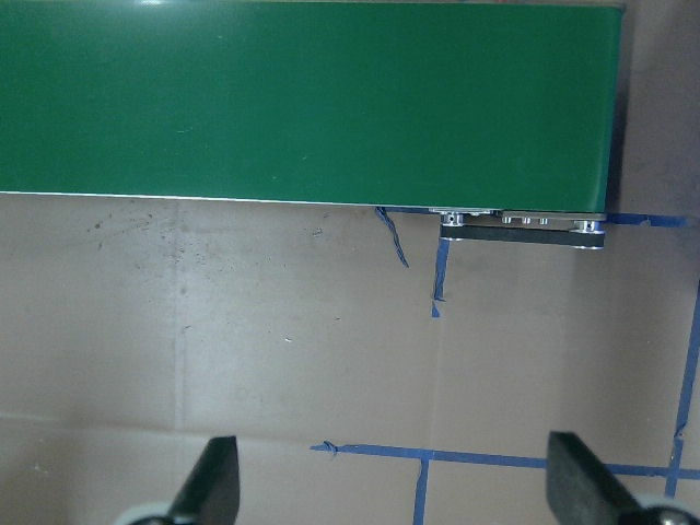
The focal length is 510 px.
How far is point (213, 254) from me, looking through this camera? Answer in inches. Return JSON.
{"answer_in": 19.0}

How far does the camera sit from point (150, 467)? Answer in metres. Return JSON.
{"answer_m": 0.517}

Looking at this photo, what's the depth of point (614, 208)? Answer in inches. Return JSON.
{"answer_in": 17.9}

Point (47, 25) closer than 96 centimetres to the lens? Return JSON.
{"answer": true}

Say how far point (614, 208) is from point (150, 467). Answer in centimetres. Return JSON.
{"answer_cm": 51.3}

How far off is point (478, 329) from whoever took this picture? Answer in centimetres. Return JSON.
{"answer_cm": 47.8}

